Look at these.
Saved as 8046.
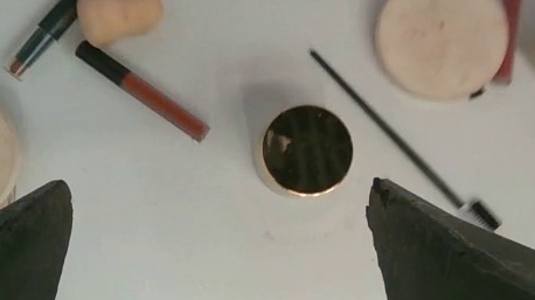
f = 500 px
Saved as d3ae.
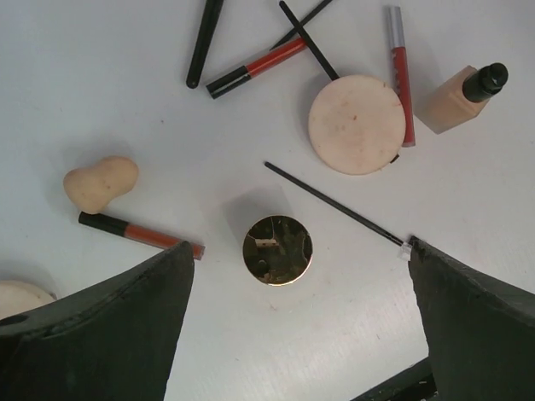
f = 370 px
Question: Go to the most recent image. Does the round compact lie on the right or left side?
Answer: right

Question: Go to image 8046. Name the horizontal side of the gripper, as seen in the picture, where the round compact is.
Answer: right

